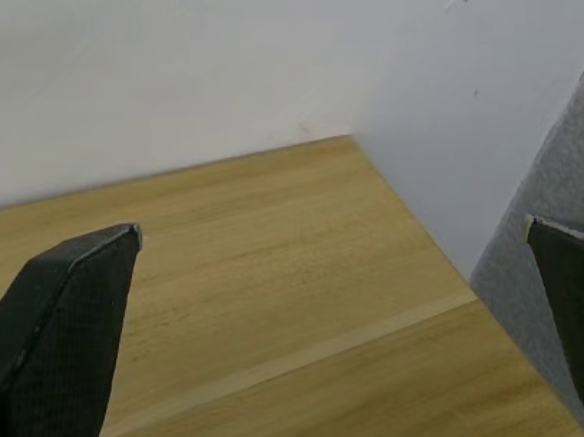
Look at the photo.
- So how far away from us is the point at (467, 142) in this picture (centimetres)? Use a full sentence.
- Seen from the camera, the point at (467, 142) lies at a depth of 46.0 cm.
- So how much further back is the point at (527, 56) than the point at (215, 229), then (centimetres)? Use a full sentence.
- The additional distance from the camera to the point at (527, 56), beyond the point at (215, 229), is 12.0 cm.
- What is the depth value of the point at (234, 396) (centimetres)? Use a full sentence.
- Looking through the camera, the point at (234, 396) is about 22.2 cm away.
